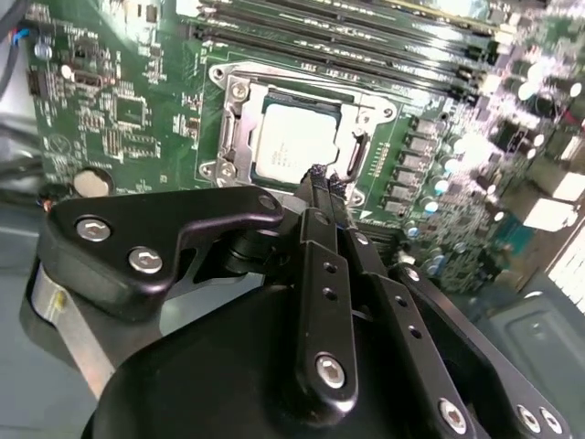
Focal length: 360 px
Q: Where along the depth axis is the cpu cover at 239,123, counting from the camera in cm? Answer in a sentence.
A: The z-distance from the camera to the cpu cover at 239,123 is 19.6 cm.
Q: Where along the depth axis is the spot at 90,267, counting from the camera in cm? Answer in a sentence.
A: The camera depth at the spot at 90,267 is 6.6 cm.
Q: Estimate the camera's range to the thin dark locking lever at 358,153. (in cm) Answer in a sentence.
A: Along the camera's viewing axis, the thin dark locking lever at 358,153 is 20.9 cm out.
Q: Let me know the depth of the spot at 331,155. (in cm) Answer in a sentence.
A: Judging by eye, the spot at 331,155 is 20.5 cm from the camera.
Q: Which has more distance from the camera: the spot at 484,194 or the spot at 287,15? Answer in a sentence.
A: Of the spot at 287,15 and the spot at 484,194, the more distant from the viewpoint is the spot at 484,194.
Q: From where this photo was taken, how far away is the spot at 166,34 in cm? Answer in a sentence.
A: Relative to the camera, the spot at 166,34 sits at a depth of 17.8 cm.
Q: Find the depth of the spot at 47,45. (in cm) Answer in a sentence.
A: The image puts the spot at 47,45 at a depth of 17.9 cm.
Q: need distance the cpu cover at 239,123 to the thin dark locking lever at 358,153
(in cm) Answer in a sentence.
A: The cpu cover at 239,123 and the thin dark locking lever at 358,153 sit about 6.9 cm from each other.
